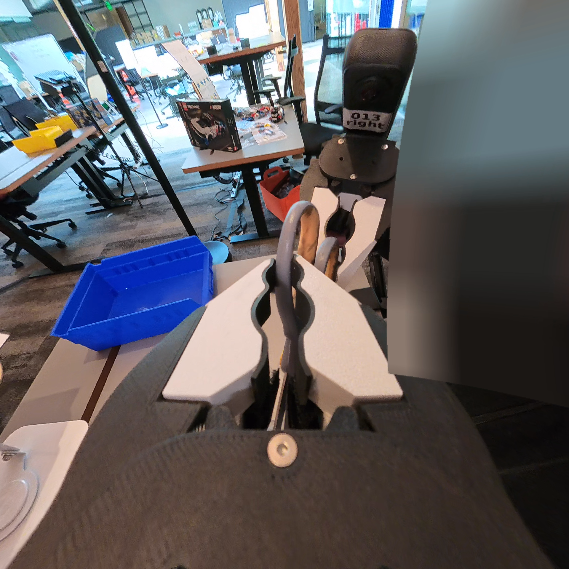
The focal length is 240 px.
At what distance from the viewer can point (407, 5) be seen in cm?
272.7

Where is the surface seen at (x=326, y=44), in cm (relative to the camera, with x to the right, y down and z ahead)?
(32.5, -186.2, 184.8)

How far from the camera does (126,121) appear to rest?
112.7 centimetres

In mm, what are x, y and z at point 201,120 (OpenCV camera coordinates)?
(-512, -1020, 1482)

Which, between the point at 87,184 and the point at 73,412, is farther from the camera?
the point at 87,184

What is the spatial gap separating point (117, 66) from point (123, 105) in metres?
5.80

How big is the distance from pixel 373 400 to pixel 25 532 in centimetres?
58.9

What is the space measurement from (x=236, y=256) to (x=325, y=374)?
6.070ft

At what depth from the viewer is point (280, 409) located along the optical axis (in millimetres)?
262

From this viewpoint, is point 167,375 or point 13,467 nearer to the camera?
point 167,375

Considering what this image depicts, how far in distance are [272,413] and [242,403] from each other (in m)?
0.39

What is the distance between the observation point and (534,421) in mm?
226

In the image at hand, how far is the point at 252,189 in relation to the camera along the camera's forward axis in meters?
1.62

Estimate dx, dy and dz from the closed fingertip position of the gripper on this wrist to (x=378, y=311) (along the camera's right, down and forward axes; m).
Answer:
(0.196, 0.072, 0.346)

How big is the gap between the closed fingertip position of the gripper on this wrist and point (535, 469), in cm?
29.6

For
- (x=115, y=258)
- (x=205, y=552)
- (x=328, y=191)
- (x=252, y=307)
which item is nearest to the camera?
(x=205, y=552)

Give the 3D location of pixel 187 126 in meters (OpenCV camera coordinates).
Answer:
(-0.651, -1.057, 1.596)

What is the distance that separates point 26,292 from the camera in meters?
1.99

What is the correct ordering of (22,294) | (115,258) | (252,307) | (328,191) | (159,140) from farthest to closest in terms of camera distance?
(159,140) > (22,294) > (115,258) > (328,191) > (252,307)

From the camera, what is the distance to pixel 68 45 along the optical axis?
4799 millimetres

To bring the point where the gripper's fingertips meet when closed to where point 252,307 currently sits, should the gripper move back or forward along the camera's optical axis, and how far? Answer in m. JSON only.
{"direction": "back", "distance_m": 0.058}

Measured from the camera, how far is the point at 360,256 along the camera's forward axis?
0.20 metres

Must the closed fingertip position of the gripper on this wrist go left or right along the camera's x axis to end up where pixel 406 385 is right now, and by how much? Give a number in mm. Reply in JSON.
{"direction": "right", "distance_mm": 33}

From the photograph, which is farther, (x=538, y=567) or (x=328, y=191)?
(x=328, y=191)

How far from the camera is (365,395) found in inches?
2.50

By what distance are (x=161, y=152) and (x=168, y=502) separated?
472.2 centimetres

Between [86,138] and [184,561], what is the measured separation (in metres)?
3.09
